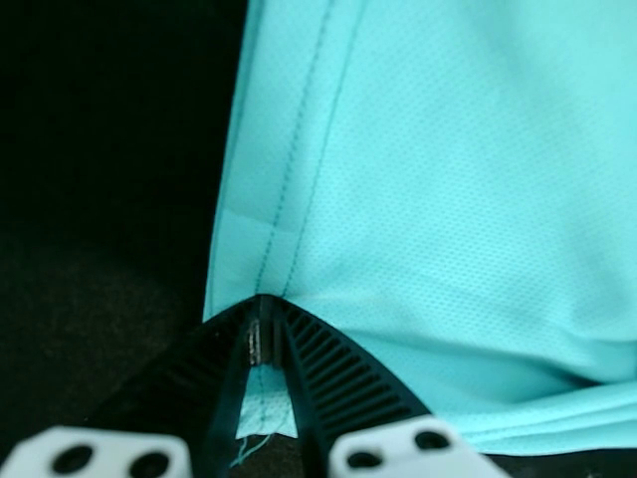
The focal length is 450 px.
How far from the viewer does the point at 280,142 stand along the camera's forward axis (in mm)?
123

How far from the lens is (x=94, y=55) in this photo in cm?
12.0

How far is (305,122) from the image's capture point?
121mm

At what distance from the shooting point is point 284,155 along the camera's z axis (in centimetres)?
12.4

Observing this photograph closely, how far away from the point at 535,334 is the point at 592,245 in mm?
34

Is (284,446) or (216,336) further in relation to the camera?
(284,446)

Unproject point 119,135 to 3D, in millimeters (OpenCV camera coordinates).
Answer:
(-55, -29, 125)

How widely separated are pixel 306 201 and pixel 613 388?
0.13 meters

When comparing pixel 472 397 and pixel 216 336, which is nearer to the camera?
pixel 216 336

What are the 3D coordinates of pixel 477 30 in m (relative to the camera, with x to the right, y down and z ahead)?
(0.043, -0.056, 0.122)

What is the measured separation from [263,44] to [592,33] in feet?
0.30

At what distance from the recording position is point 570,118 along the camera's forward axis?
13.2 centimetres

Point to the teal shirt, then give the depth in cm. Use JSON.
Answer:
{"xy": [448, 179], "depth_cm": 13.3}

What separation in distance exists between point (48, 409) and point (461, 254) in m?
0.14

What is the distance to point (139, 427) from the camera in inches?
3.21

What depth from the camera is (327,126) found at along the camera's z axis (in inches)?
4.84

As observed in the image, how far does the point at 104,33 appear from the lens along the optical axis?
119 millimetres
